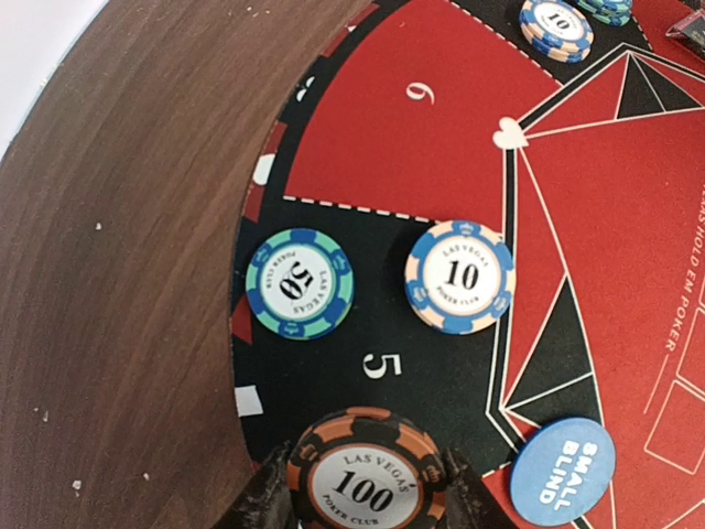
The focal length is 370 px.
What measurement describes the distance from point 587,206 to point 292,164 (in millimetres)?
127

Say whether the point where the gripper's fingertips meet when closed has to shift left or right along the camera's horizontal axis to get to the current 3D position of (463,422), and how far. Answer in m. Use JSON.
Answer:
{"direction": "right", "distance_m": 0.037}

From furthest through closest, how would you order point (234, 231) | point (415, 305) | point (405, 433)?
1. point (234, 231)
2. point (415, 305)
3. point (405, 433)

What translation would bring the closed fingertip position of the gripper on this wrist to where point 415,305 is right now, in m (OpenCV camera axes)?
(0.017, -0.043, 0.034)

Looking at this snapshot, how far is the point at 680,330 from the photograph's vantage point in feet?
0.42

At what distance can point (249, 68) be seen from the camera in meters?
0.16

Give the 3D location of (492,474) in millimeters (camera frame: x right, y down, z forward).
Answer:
(51, 78, 125)

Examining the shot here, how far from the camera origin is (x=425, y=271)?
0.13m

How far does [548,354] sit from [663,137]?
0.13 metres

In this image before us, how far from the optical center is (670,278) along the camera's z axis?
13.0 centimetres

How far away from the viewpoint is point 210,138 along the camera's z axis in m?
0.15

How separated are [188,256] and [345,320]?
2.88 inches

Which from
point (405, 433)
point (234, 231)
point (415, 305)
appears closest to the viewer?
point (405, 433)

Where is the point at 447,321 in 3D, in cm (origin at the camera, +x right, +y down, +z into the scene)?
(2.9, 1.6, 12.5)

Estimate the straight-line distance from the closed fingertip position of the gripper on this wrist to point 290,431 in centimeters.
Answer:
4.9

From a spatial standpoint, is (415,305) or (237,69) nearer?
(415,305)

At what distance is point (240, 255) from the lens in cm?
14.3

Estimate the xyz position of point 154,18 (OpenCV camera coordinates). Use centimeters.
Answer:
(-13.3, -16.5, 17.3)

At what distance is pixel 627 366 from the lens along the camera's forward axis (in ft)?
0.42

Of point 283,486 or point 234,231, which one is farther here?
point 234,231

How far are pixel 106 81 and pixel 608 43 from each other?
0.29 metres

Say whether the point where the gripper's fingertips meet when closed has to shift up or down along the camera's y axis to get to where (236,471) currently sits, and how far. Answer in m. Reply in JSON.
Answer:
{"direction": "down", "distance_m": 0.028}

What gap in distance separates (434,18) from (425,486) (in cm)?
19.7

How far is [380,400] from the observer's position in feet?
0.43

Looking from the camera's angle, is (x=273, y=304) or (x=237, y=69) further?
(x=237, y=69)

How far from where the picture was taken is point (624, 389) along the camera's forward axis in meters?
0.13

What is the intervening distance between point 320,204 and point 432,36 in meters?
0.10
